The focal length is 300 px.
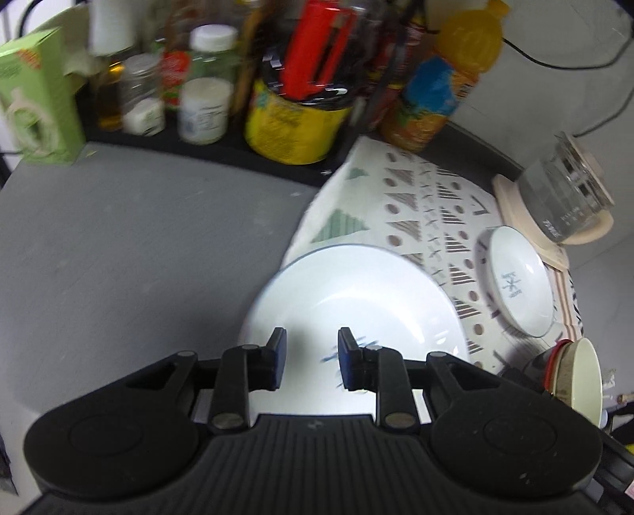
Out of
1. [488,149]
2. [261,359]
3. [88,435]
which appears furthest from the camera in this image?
[488,149]

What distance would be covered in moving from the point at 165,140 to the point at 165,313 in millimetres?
182

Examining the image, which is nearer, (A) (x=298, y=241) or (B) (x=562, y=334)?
(A) (x=298, y=241)

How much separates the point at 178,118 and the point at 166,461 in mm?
348

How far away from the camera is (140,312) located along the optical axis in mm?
211

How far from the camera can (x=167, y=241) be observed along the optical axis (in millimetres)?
244

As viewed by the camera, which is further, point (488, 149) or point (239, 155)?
point (488, 149)

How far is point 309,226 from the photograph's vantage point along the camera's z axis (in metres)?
0.266

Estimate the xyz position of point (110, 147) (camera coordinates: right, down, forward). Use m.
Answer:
(-0.234, -0.136, 0.260)

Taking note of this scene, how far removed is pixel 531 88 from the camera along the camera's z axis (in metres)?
0.332

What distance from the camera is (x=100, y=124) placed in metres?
0.246

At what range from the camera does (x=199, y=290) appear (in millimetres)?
235

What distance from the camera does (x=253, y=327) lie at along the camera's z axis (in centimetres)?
21.2

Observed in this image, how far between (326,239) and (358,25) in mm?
206

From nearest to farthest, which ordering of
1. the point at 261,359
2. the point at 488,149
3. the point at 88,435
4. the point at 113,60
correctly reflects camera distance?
the point at 88,435
the point at 261,359
the point at 113,60
the point at 488,149

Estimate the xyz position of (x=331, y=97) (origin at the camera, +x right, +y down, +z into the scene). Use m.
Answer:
(0.016, -0.147, 0.228)

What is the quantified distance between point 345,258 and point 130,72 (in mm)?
277

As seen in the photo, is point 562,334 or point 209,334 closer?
point 209,334

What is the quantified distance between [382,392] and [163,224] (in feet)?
0.813

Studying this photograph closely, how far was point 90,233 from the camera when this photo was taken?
0.719 feet

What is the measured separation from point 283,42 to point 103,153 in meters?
0.229

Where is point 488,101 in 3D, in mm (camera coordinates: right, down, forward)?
(302, -282, 383)

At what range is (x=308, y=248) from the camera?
26.6 centimetres
